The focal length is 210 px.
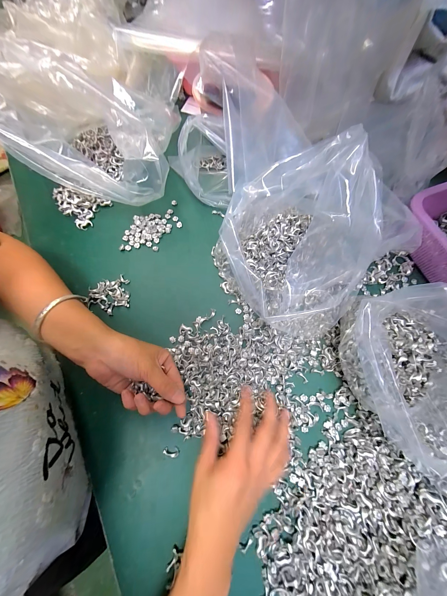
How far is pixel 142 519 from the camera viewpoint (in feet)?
0.809

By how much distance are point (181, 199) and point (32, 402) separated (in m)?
0.365

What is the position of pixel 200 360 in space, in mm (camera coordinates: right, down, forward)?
(-33, 89, 302)

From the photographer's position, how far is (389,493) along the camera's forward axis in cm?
24.3

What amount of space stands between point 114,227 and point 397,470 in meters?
0.529

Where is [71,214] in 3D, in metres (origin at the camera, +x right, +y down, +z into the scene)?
(-0.269, -0.147, 0.374)

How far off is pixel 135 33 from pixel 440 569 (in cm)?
86.9

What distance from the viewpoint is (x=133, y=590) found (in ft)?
0.731

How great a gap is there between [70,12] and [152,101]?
0.958ft

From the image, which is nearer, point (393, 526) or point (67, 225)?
point (393, 526)

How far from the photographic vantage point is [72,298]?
0.253 meters

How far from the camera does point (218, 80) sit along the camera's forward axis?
0.994ft

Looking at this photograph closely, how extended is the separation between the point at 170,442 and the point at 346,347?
10.13 inches

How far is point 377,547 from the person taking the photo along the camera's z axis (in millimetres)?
227

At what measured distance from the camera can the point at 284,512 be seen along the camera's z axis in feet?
0.816

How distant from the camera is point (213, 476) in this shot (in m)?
0.212

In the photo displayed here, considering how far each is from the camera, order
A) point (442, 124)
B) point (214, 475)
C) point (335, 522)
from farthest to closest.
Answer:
point (442, 124), point (335, 522), point (214, 475)

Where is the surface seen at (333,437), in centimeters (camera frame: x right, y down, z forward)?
(14.6, 18.5, 28.0)

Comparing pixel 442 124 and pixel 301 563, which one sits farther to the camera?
pixel 442 124

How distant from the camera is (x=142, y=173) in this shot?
286mm

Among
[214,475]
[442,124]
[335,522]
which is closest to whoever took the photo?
[214,475]

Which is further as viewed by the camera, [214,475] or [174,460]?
[174,460]

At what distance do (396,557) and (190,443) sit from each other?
242mm
